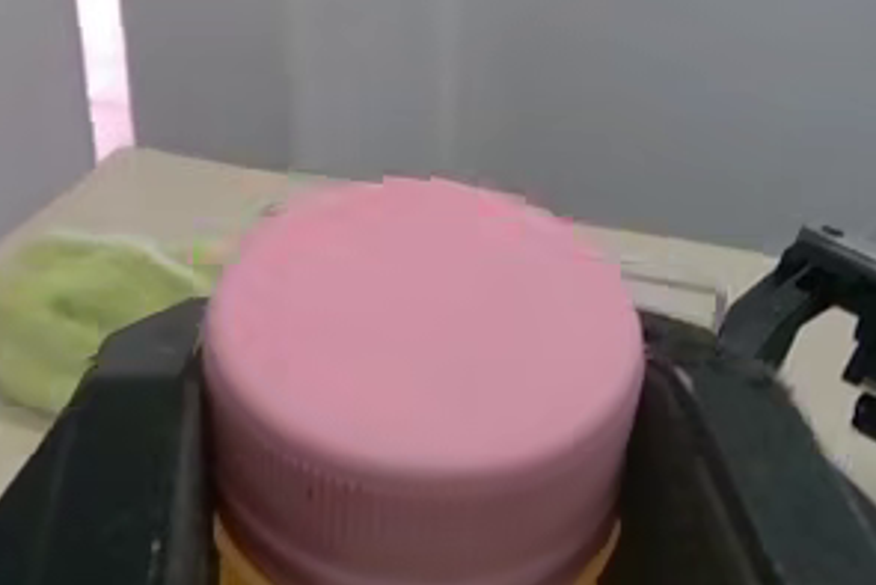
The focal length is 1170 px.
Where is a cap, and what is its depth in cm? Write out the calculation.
Pixel: (423, 351)
Opposite edges: (212, 411), (633, 411)
Size in the image = 633 - 212 = 421 px
Physical size ≈ 2.8 cm
Distance from the camera = focal length × physical size / size in the image = 1170 × 2.8 / 421 = 7.8 cm
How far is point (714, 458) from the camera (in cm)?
7.1
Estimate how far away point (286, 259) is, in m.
0.088
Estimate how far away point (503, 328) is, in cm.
8.2
